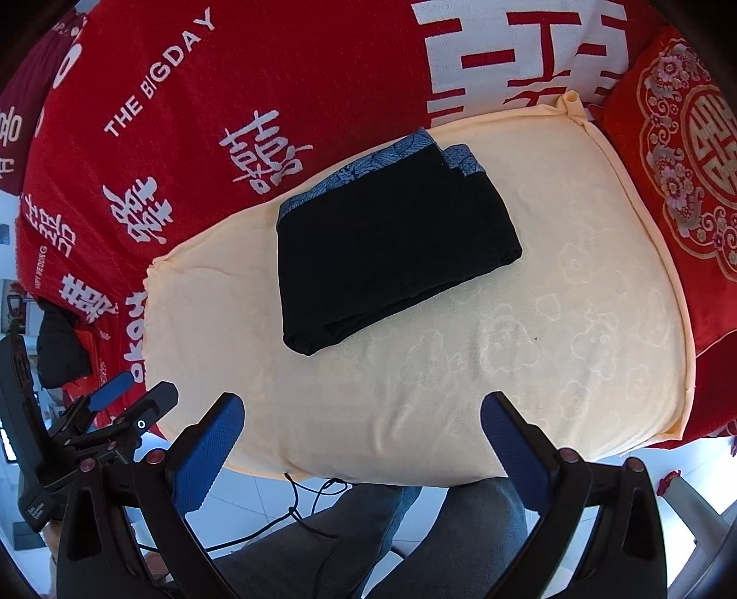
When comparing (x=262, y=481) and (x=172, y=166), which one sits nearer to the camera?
(x=172, y=166)

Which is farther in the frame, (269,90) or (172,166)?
(172,166)

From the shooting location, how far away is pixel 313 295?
1.137 feet

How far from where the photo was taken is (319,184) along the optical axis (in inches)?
13.76

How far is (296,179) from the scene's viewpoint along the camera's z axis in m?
0.429

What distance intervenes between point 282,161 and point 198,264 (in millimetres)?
328

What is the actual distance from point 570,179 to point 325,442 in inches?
20.43

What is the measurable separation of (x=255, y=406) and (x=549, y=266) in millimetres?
496

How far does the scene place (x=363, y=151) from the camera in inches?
15.58

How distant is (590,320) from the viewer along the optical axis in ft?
0.841

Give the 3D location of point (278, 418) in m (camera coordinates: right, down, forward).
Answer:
(-0.140, 0.171, 0.433)

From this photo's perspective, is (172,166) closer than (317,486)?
Yes

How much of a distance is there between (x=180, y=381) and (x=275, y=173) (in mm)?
493

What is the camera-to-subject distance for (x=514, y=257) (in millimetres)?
292

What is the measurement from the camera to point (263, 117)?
309 millimetres

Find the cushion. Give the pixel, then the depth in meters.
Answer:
(529, 344), 0.286 meters

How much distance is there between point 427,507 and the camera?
77.6cm

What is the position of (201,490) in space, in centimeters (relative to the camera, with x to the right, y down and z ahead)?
(-5.4, 5.9, 7.0)

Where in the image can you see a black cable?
[292, 509]
